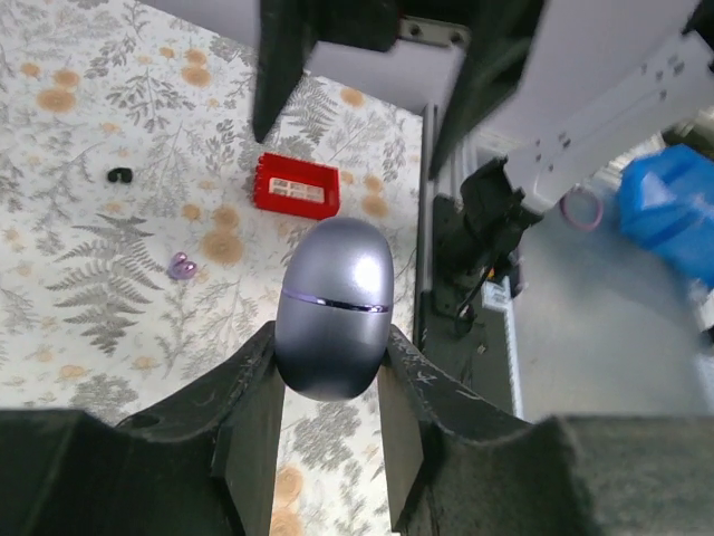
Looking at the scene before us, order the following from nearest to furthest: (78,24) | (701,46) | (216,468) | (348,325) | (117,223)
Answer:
1. (216,468)
2. (348,325)
3. (701,46)
4. (117,223)
5. (78,24)

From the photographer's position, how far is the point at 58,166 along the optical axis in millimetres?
497

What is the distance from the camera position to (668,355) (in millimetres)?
719

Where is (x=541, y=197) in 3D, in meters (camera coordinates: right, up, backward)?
(0.194, 0.074, -0.513)

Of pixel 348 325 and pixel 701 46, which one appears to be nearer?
pixel 348 325

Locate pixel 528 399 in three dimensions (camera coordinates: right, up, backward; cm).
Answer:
(20.2, -15.6, -57.4)

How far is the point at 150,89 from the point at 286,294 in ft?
1.938

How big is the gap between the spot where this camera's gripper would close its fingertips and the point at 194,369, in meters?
0.335

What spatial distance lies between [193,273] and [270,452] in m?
0.396

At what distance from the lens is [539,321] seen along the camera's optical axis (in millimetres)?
650

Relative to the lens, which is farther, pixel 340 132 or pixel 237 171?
pixel 340 132

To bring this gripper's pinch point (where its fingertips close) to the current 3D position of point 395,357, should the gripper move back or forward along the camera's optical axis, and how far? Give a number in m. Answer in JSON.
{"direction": "back", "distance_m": 0.038}

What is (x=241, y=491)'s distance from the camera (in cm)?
8.2

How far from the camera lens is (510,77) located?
215mm

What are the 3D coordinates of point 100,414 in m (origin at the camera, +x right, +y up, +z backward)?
(-0.216, -0.124, -0.392)

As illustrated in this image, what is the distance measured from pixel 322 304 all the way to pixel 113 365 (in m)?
0.373

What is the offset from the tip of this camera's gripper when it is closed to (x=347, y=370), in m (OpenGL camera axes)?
(0.006, -0.005, 0.029)

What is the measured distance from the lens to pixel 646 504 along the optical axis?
0.104 feet

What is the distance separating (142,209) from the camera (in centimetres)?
51.0

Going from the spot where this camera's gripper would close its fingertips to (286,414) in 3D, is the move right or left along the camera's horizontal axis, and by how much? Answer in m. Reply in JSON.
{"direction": "left", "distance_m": 0.060}

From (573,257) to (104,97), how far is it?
696 millimetres

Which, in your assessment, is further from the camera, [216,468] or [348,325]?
[348,325]

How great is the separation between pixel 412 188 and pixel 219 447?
0.653 meters

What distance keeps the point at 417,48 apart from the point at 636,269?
1.656ft

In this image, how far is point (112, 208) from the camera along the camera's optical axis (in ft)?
1.627

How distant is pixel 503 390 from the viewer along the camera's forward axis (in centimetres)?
56.5

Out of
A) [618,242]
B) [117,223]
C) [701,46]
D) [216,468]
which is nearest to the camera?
[216,468]
